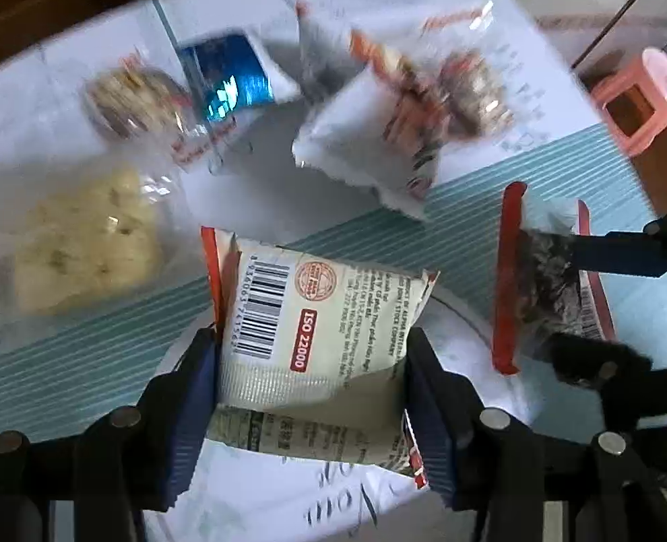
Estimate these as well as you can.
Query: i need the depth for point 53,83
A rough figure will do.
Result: 20 cm
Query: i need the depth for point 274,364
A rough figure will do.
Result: 10 cm
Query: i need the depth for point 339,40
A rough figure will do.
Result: 17 cm
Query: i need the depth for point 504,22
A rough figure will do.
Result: 27 cm
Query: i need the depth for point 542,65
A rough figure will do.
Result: 26 cm
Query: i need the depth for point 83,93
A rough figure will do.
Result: 20 cm
